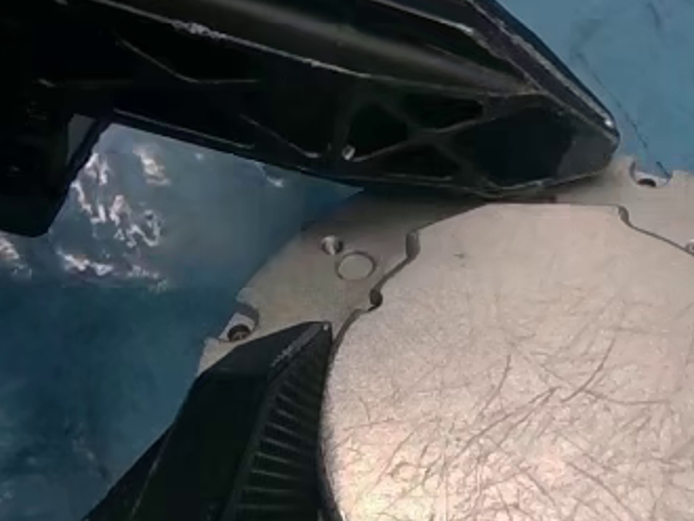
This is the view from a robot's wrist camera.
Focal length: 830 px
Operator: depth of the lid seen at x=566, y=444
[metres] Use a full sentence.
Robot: The camera is separated from the lid seen at x=566, y=444 by 0.090m.
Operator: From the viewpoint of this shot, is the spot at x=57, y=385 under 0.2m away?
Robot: yes
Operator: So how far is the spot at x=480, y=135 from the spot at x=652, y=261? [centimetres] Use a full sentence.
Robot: The Euclidean distance from the spot at x=480, y=135 to the spot at x=652, y=261 measures 2.8cm.
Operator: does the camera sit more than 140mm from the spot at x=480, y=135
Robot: no
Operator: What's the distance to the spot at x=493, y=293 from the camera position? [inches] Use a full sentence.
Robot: The distance between the lens and the spot at x=493, y=293 is 4.0in.
